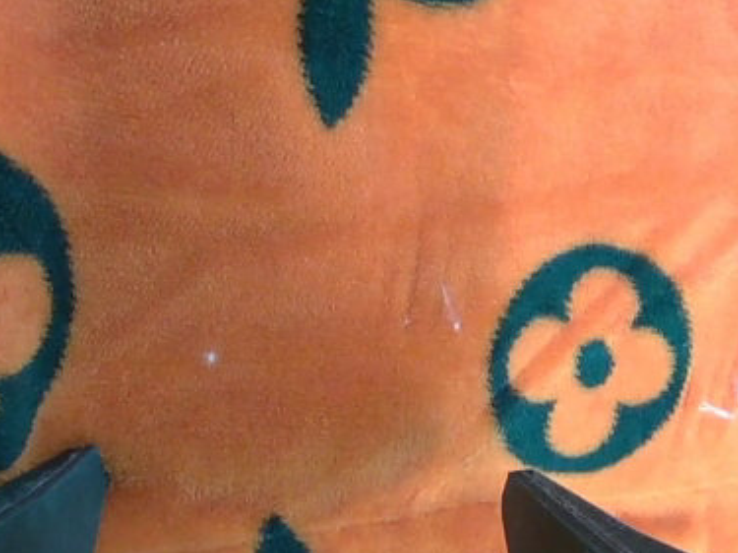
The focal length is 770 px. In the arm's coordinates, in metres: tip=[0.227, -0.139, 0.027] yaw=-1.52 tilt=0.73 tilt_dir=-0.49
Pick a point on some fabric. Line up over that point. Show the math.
Fabric: pixel (343, 213)
Spot straight below the gripper: (275, 458)
Offset right in the picture ~ 0.015 m
Offset up in the picture ~ 0.050 m
Picture right, in the arm's axes = (cos(yaw), sin(yaw)) = (cos(-1.52), sin(-1.52)) = (0.051, -0.999)
Picture up, in the arm's axes = (-sin(yaw), cos(yaw)) = (0.999, 0.051)
Move = offset right * picture right + offset up * picture up = 0.015 * (0.051, -0.999) + 0.050 * (0.999, 0.051) = (0.051, -0.012) m
New position = tip + move = (0.227, -0.139) + (0.051, -0.012) = (0.278, -0.151) m
Distance to move = sqrt(0.051**2 + (-0.012)**2) = 0.052 m
Lined up to begin with (within 0.02 m)? 0.052 >= 0.02, so no
